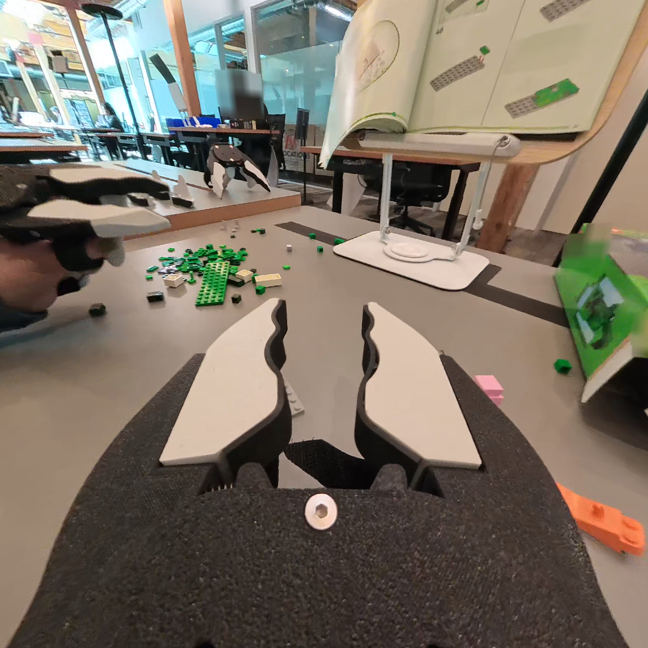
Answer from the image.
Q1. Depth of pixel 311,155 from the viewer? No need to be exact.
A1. Pixel 311,155 lies at roughly 498 cm from the camera.

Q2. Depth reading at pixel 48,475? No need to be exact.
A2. As far as I can tell, pixel 48,475 is 16 cm from the camera.

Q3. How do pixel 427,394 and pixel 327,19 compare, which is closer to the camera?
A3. Measured from the camera, the closer of pixel 427,394 and pixel 327,19 is pixel 427,394.

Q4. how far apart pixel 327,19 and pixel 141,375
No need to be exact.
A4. Pixel 327,19 and pixel 141,375 are 572 cm apart.

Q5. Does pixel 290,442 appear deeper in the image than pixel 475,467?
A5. Yes.

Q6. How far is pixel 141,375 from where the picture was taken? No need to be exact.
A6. The depth of pixel 141,375 is 23 cm.

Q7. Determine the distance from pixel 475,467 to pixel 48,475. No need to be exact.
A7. A string stretched from pixel 475,467 to pixel 48,475 would measure 23 cm.

